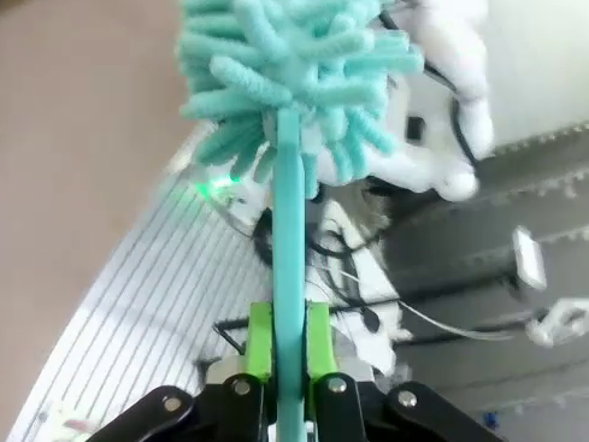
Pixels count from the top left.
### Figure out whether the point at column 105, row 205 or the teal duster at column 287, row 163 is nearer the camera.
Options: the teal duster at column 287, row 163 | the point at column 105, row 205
the teal duster at column 287, row 163

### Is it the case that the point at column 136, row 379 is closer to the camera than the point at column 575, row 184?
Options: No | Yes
Yes

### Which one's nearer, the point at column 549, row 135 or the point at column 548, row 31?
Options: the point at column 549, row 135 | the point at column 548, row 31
the point at column 548, row 31

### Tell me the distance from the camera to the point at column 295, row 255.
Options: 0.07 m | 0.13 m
0.13 m

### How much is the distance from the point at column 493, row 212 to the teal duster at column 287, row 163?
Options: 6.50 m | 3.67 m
3.67 m

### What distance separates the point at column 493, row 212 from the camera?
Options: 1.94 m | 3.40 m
3.40 m

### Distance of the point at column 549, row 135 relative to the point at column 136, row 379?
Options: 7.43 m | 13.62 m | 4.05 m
4.05 m

